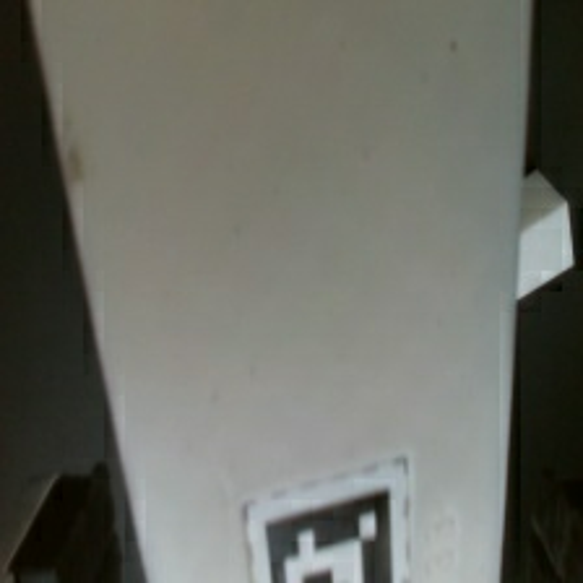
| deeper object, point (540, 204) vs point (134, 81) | Point (540, 204) |
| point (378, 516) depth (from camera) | 6.3 centimeters |
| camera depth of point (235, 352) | 5.6 centimeters |
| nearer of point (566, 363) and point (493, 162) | Point (493, 162) |
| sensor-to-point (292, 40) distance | 4.6 centimeters |
